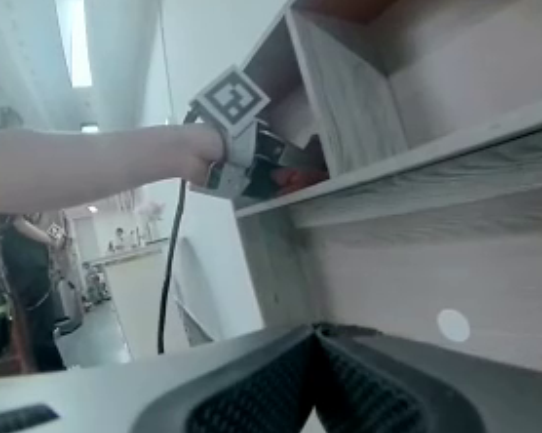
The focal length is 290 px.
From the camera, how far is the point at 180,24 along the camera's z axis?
47.60 inches

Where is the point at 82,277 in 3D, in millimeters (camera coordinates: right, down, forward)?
(-2621, 898, 3849)

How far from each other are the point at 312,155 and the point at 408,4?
9.43 inches

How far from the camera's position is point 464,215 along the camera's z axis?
0.29 metres

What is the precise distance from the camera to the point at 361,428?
8.3 centimetres

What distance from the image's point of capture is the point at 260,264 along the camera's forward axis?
1.900ft

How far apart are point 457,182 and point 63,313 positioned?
3940 millimetres

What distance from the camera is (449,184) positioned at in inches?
11.59

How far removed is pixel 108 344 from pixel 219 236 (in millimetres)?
2621

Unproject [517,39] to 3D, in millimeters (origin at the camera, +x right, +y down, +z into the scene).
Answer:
(234, -165, 189)

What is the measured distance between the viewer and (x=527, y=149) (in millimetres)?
205

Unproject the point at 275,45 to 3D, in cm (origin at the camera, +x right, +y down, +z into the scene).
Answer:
(0.2, -23.5, 36.4)

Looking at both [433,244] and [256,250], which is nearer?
[433,244]

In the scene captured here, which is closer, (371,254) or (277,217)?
(371,254)

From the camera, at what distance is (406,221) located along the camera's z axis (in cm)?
37.2

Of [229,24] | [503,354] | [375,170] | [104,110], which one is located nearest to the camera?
[375,170]

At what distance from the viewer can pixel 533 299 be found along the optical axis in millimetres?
242

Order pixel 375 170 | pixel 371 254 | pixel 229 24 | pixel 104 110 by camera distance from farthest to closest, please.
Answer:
1. pixel 104 110
2. pixel 229 24
3. pixel 371 254
4. pixel 375 170

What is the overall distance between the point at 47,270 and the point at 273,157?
3877 millimetres

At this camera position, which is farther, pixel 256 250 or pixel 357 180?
pixel 256 250

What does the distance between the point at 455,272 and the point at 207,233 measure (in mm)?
1149

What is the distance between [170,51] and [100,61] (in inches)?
59.32

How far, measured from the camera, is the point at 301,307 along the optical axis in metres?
0.60
